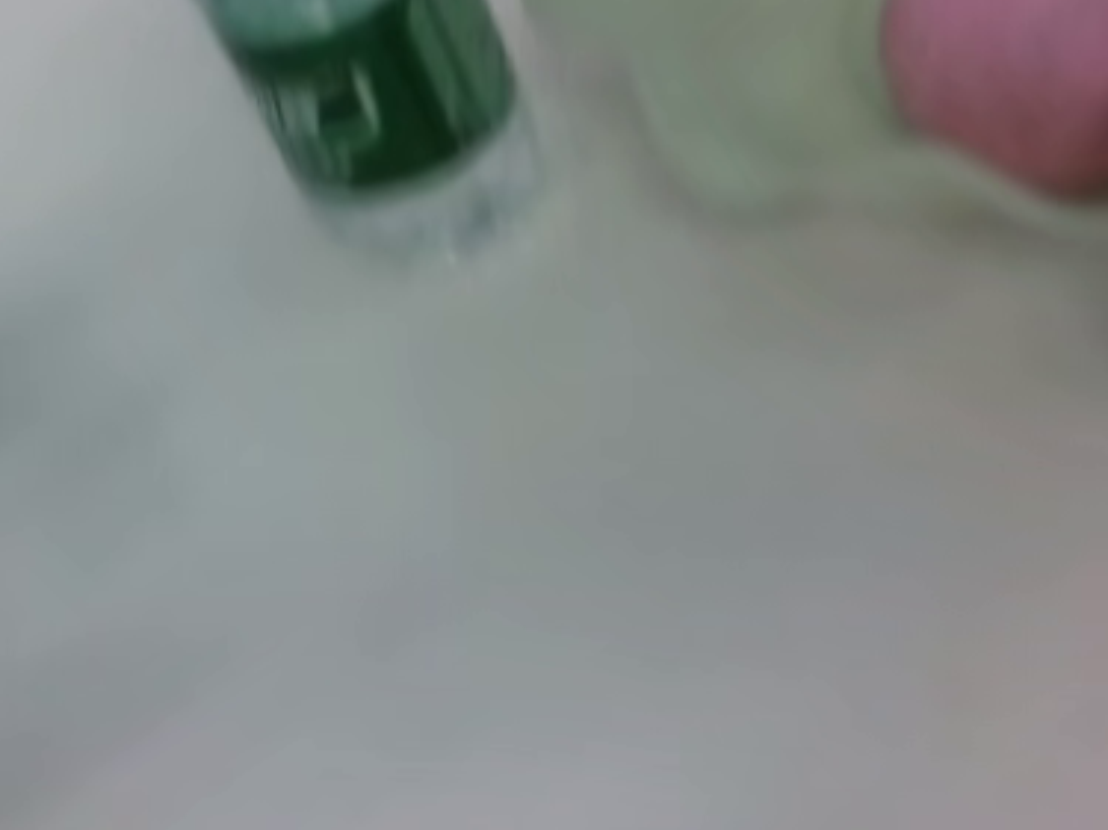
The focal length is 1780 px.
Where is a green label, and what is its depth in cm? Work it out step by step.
Position in the image: (370, 107)
Opposite edges: (274, 138), (495, 24)
Size in the image = sqrt((495 - 274)^2 + (138 - 24)^2) = 249 px
True size ≈ 5.5 cm
Depth = focal length * true size / size in the image = 1780 * 5.5 / 249 = 39.3 cm
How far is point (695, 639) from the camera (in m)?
0.343
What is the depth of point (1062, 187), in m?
0.351
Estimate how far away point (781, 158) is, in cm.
38.8
